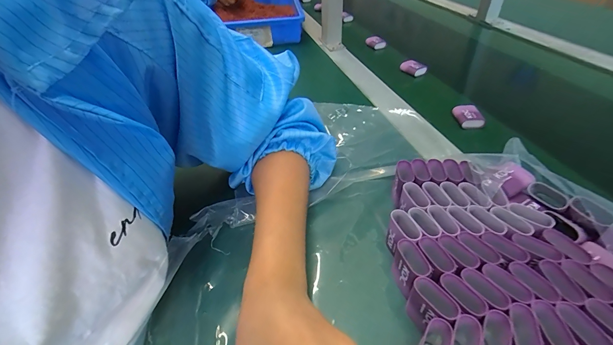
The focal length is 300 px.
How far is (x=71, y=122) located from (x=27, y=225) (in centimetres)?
5.8

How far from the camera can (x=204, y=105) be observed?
0.26 meters

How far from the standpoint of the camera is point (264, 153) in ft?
1.02

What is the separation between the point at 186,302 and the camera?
0.26 meters

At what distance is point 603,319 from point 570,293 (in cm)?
2.0

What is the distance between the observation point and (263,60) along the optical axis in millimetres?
297

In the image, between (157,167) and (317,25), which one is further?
(317,25)

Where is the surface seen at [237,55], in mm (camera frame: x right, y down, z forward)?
(-59, -101, 257)

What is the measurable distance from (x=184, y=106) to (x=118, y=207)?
8.9 cm

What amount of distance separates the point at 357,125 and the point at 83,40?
334mm

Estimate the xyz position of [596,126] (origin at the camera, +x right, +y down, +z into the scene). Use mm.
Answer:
(566, -90, 582)

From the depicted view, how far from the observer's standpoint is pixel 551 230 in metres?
0.25

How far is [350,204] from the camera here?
0.34 m

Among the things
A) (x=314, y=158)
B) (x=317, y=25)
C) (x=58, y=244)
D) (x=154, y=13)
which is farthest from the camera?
(x=317, y=25)

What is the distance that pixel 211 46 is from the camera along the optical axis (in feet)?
0.77

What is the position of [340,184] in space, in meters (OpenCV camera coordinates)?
(0.041, 0.015, 0.362)

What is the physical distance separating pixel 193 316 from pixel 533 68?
29.93 inches

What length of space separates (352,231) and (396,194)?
2.47 inches

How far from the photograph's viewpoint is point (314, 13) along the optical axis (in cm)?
97.6

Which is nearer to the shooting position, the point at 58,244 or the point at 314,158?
the point at 58,244

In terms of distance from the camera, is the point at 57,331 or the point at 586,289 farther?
the point at 586,289

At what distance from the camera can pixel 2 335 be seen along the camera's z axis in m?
0.15

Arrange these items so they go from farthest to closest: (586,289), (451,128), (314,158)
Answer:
(451,128), (314,158), (586,289)
